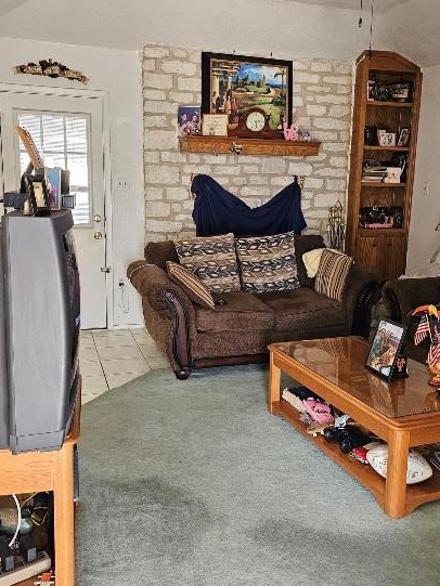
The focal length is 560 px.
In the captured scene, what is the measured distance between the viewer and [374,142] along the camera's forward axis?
17.2 ft

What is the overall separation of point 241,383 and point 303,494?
4.40 ft

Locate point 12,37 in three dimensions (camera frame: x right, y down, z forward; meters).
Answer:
(-1.60, -1.97, 4.31)

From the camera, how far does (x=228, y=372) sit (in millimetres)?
3922

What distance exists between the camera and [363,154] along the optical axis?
5.26m

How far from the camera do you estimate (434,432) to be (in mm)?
2205

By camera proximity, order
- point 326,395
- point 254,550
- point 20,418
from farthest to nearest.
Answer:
point 326,395
point 254,550
point 20,418

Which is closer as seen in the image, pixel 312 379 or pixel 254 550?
pixel 254 550

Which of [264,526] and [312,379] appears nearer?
[264,526]

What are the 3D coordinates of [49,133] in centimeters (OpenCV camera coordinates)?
(-139, -130, 457)

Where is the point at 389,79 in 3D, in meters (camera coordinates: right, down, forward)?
(1.61, -2.02, 5.24)

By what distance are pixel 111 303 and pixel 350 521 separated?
10.5 feet

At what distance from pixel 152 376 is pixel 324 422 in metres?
1.41

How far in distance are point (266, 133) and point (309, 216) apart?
881 millimetres

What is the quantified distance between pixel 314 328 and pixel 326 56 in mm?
2604

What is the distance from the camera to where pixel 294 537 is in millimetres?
2088

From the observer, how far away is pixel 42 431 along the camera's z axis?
1466 mm

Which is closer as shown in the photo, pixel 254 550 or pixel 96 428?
pixel 254 550

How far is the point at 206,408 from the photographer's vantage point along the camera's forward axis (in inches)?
129

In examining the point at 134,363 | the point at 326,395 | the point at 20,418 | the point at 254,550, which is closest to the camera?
the point at 20,418

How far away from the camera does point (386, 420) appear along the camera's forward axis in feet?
7.14

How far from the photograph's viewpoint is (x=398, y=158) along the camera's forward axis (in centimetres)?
533

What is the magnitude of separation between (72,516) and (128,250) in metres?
3.42
